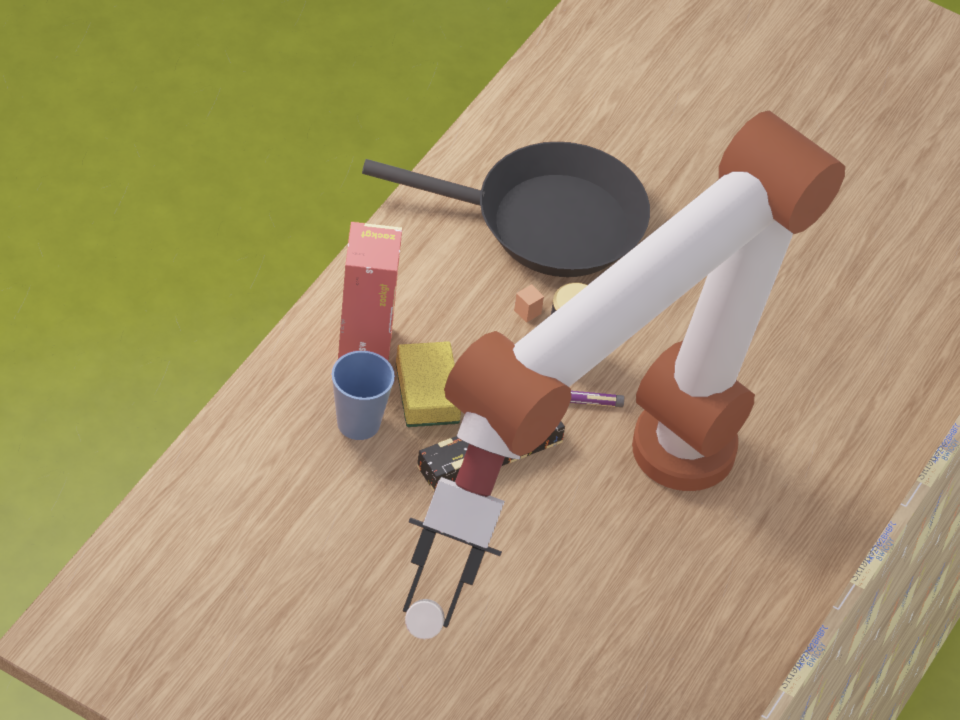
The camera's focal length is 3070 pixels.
> Next, the distance between the pan seen at (550, 205) and the cup seen at (361, 392).
1.5 ft
> Compare the depth of point (422, 613) and the pan seen at (550, 205). Which is farther?
The pan seen at (550, 205)
> Quick one: depth of the box seen at (369, 289)?
13.1 ft
> In terms of distance from the camera, does point (34, 1) exceed the cup seen at (361, 392)? (Y/N)
Y
> Estimate depth: point (5, 277).
17.3 ft
> What is the distance between the camera and the marker seen at (597, 399)?
13.5 ft
